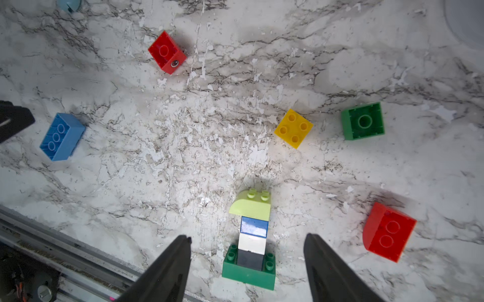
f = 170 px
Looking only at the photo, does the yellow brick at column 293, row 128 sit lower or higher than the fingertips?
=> higher
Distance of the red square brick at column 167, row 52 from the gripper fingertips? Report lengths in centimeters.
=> 22.9
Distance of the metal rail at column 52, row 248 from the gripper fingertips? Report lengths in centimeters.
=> 41.9
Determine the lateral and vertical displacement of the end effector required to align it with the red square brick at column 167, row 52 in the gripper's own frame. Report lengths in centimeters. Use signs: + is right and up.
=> [-9.9, 9.6]
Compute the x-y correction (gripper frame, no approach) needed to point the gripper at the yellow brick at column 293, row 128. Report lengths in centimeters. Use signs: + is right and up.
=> [5.6, 2.2]
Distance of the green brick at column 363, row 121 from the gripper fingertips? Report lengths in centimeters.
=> 17.6
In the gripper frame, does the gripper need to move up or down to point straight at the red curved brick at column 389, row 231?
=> down
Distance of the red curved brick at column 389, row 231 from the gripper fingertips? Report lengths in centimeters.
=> 17.3
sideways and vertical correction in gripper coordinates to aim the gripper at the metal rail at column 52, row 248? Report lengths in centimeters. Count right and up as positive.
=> [-34.5, -19.6]
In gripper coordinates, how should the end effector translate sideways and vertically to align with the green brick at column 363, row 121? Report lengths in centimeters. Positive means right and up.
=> [12.9, 3.1]
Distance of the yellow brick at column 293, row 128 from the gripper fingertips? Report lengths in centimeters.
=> 13.4
